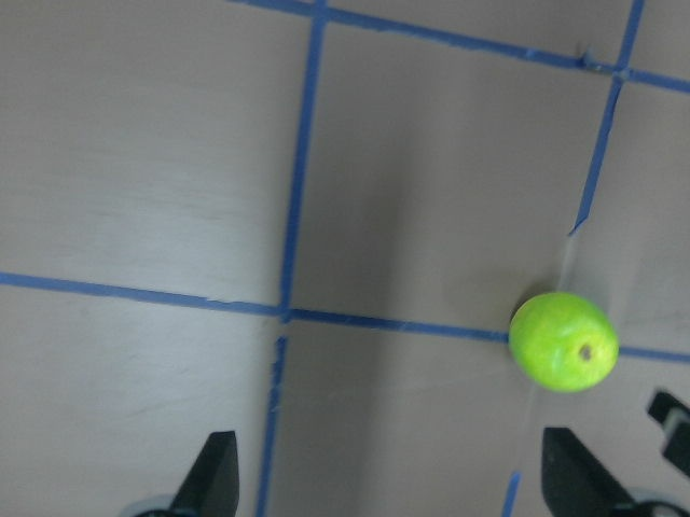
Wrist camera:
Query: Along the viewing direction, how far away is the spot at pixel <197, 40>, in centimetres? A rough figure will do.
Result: 37 cm.
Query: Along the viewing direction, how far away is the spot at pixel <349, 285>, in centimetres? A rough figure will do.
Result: 42 cm.
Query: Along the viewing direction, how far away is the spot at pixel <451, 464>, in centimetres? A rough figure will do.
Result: 47 cm.
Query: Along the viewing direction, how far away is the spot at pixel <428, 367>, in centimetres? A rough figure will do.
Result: 45 cm.
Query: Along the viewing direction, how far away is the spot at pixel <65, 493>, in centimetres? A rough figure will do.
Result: 44 cm.
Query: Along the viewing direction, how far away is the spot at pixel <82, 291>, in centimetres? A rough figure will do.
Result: 40 cm.
